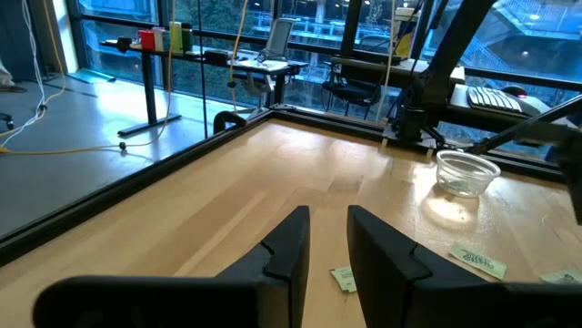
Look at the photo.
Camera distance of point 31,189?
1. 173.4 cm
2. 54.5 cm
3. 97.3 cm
1. 173.4 cm
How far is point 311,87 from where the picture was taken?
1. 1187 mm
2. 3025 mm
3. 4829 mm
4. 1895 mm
2. 3025 mm
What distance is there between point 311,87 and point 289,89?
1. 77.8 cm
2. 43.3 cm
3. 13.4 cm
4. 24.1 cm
4. 24.1 cm
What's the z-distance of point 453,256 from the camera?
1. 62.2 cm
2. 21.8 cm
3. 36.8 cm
3. 36.8 cm
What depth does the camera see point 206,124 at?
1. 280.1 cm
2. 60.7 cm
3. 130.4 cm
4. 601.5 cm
1. 280.1 cm
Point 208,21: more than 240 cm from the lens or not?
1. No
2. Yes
2. Yes
